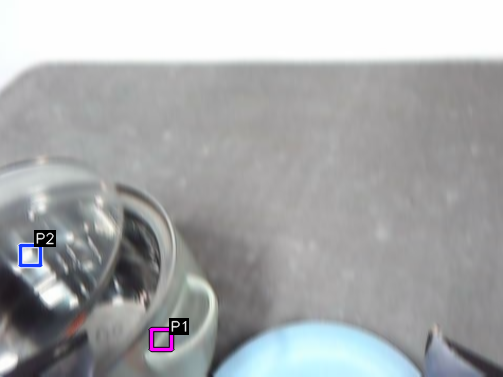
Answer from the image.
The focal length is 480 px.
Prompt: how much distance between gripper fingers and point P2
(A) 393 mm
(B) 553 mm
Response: A

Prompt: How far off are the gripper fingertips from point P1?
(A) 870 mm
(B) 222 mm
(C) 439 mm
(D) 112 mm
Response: B

